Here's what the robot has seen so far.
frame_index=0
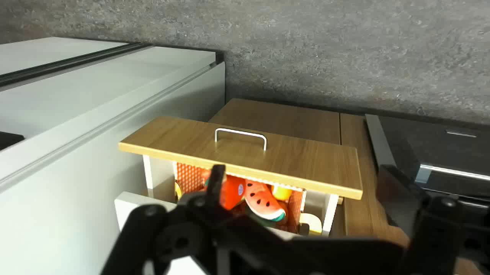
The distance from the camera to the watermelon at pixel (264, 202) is 54.3 centimetres.
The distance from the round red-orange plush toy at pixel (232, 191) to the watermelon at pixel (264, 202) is 6.6 centimetres.
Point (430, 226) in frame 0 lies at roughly 9.2 centimetres from the camera.
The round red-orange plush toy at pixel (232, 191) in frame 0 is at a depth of 54.3 centimetres.
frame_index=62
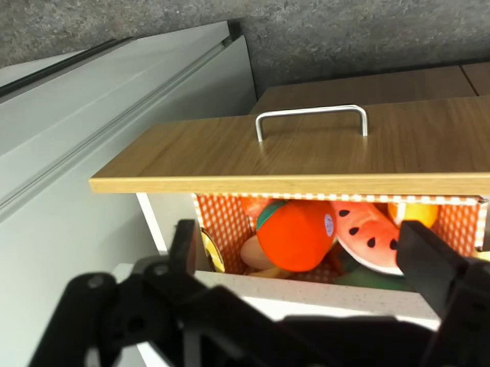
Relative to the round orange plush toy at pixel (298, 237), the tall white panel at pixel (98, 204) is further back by 14.6 centimetres.
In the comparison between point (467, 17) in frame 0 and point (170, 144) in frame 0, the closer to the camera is point (170, 144) in frame 0.
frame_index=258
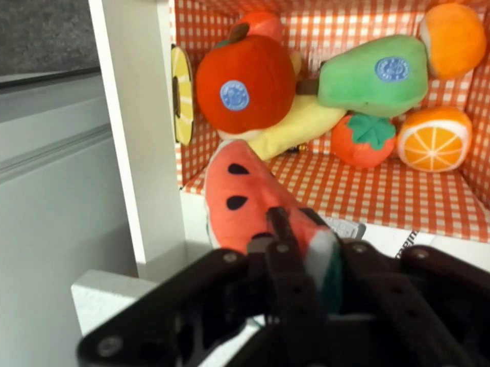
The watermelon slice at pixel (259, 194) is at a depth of 19.0 centimetres.
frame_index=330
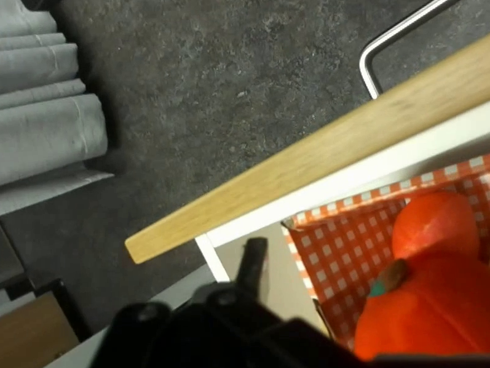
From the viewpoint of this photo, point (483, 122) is 16.2 centimetres away.
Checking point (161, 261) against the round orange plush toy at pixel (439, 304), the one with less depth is the round orange plush toy at pixel (439, 304).
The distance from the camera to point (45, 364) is 227.7 centimetres.
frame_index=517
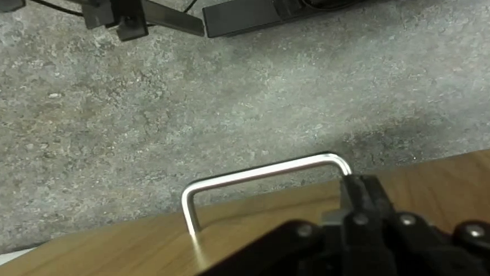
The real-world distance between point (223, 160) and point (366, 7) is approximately 51.2 centimetres.
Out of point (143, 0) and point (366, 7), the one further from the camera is point (366, 7).
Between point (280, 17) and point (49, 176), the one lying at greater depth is point (49, 176).
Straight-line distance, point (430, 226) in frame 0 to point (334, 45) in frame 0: 114.8 centimetres.
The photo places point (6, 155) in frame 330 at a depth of 146.7 centimetres.
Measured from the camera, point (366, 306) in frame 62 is 32.4 centimetres away.
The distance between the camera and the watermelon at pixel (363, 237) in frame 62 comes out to 36.6 centimetres.
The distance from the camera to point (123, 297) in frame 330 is 227.8 centimetres.
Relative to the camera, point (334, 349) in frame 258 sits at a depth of 7.8 centimetres.
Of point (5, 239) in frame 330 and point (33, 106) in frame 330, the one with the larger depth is point (5, 239) in frame 330.
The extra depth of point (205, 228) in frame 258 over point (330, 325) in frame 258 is 38.9 centimetres.
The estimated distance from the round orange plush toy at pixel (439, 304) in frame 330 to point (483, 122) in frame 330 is 7.5 centimetres.
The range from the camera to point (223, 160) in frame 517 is 108.8 centimetres.
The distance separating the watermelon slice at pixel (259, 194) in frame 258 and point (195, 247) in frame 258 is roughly 32.1 centimetres.
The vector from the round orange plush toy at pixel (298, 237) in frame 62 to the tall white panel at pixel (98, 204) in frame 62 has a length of 29.5 centimetres.
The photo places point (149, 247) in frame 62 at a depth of 62.7 centimetres.
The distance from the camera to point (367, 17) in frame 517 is 90.7 centimetres.
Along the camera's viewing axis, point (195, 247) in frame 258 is 49.2 centimetres out.
